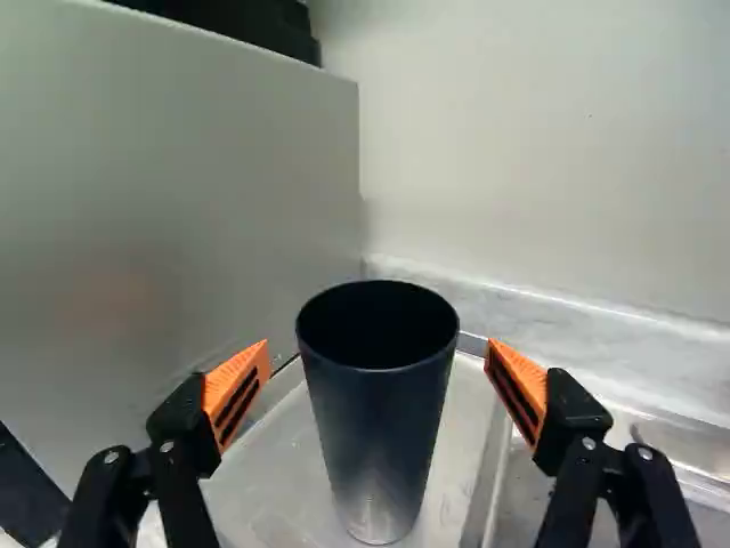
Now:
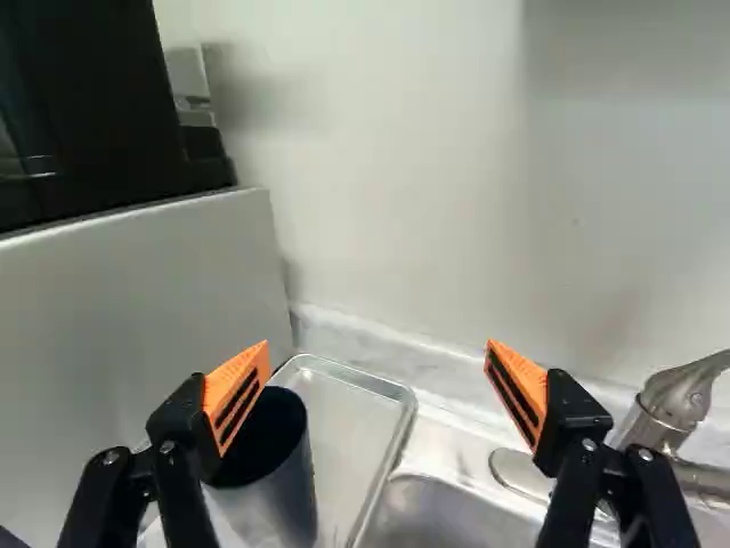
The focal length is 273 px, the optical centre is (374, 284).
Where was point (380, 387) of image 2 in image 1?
[466, 344]
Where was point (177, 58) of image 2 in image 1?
out of view
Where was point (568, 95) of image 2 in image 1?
out of view
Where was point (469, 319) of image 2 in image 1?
[594, 256]
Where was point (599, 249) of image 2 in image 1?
out of view
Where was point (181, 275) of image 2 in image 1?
[264, 147]
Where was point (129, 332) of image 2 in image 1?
[200, 197]
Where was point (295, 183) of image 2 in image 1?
[379, 94]
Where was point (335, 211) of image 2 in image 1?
[426, 125]
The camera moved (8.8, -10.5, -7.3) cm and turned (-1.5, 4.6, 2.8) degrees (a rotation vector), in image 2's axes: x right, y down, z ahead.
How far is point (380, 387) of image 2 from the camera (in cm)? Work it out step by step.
In image 1: (466, 344)
Lens distortion: small
Corrected for the turn = (466, 344) rotated by (1.5, -4.6, -2.8) degrees = (444, 331)
Parallax in x = 444 - 380 = 64 px
Pixels from centre = 444 - 374 = 70 px
Depth = (focal length * move right - pixels from centre * move ahead) / parallax = (273 * 8.8 - 70 * (-7.3)) / 64 = (2402.4 - (-511)) / 64 = 2913.4 / 64 = 45.5 cm
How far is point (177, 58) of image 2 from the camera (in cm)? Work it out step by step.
In image 1: out of view, so can't triangulate
Estimated depth ≈ 28.9 cm
